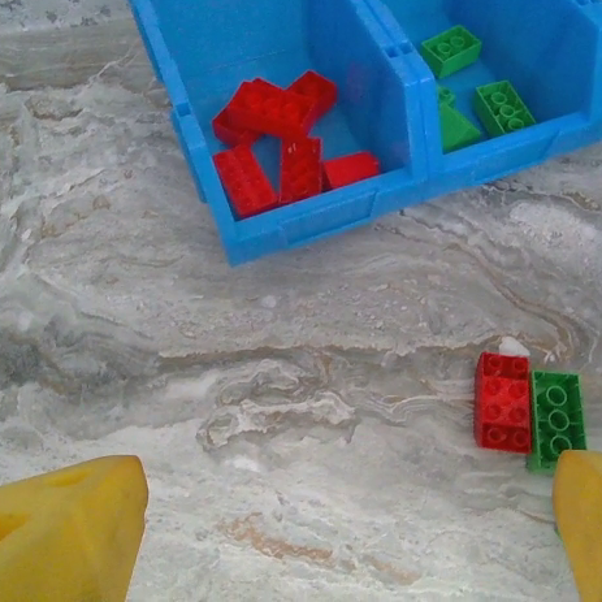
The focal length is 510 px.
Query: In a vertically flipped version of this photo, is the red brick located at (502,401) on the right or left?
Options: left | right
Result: right
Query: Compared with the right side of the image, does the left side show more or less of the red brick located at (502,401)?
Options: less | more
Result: less
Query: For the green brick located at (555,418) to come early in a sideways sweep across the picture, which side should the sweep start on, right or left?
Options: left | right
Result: right
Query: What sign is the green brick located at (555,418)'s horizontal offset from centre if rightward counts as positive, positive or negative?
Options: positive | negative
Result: positive
